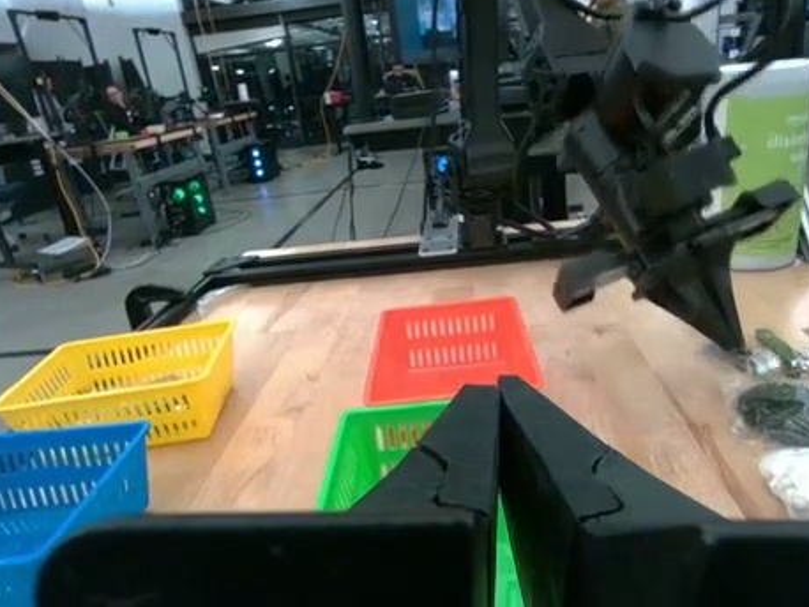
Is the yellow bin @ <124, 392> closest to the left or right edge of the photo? left
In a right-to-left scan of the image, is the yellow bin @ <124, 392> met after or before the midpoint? after
